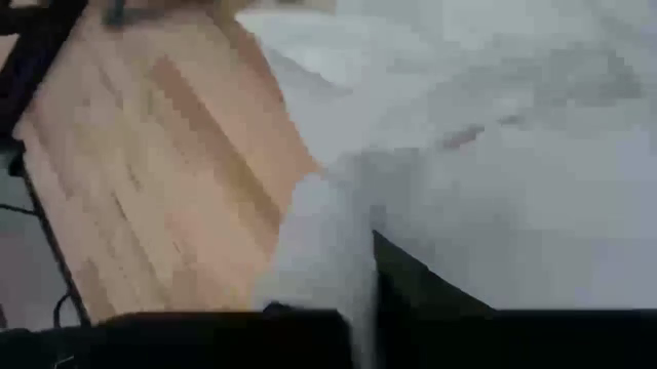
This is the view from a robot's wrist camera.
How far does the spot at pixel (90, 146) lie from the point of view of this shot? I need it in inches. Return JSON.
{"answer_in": 18.1}
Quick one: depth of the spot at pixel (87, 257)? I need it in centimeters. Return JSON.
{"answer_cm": 43.9}
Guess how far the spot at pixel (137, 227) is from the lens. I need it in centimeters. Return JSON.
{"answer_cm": 40.0}
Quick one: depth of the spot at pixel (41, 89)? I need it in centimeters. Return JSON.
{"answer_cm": 53.1}
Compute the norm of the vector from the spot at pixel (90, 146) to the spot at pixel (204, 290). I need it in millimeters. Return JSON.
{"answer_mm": 288}
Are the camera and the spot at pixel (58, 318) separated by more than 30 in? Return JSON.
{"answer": false}
